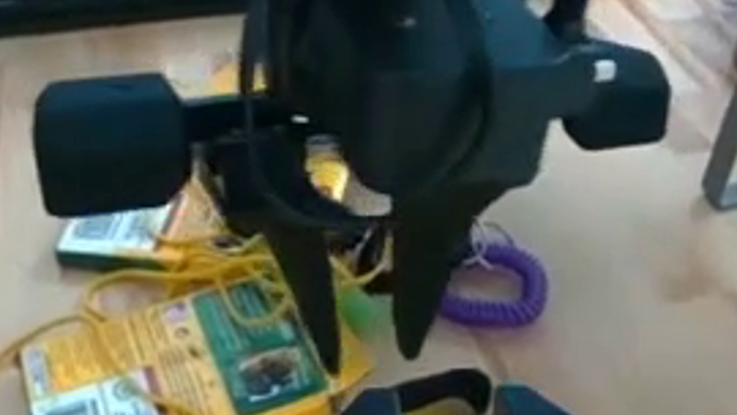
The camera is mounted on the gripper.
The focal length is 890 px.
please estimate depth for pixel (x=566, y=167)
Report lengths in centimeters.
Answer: 43.8 centimetres
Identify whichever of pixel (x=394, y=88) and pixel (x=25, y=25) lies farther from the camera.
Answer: pixel (x=25, y=25)
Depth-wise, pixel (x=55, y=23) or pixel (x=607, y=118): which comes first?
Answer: pixel (x=607, y=118)
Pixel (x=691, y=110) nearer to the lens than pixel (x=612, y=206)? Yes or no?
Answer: no
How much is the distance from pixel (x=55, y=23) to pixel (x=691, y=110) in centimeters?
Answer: 36.5 centimetres
